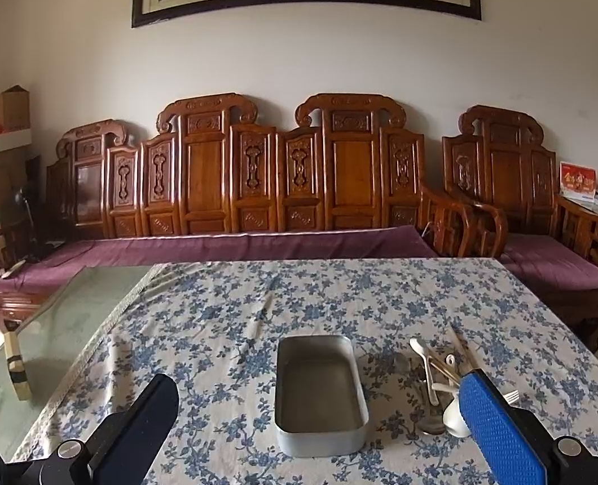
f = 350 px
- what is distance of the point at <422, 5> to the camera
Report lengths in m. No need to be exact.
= 1.37
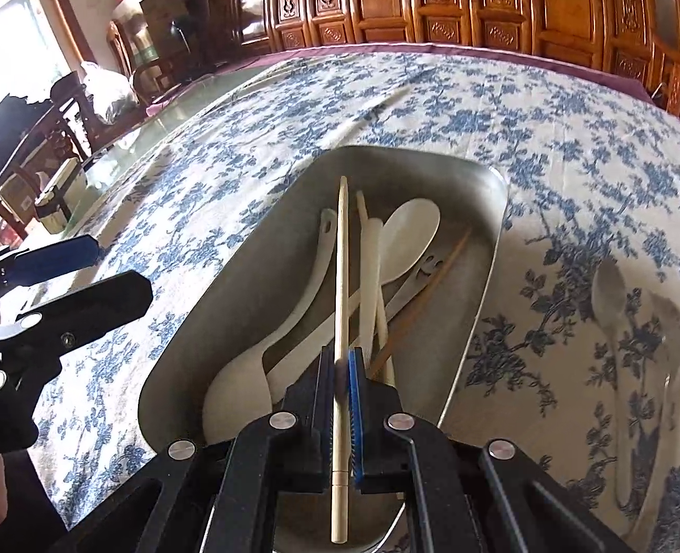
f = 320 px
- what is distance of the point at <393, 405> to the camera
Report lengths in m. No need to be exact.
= 0.09
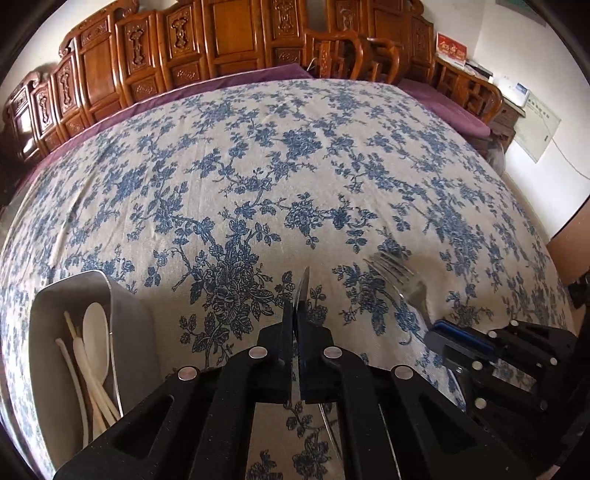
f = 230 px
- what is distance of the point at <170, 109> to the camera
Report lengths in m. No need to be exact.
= 0.34
